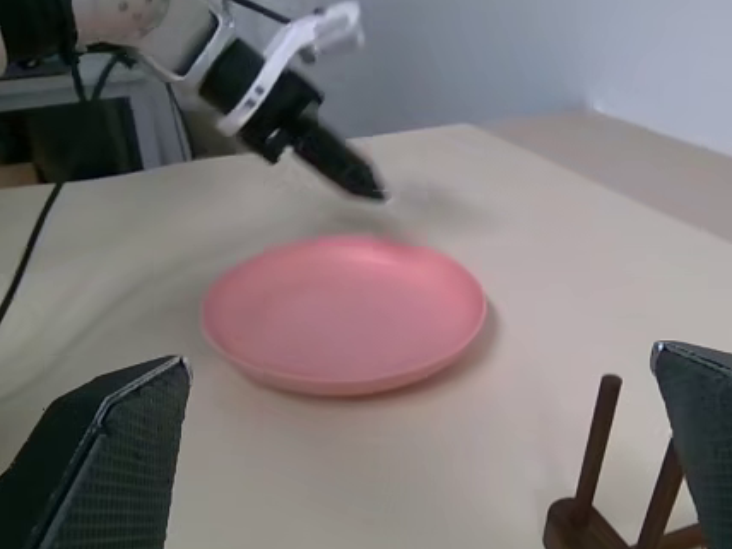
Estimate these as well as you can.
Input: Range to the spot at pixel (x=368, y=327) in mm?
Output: Around 438 mm
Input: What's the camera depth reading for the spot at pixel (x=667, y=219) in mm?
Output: Around 598 mm
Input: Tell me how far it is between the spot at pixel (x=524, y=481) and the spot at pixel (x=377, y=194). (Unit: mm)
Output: Around 274 mm
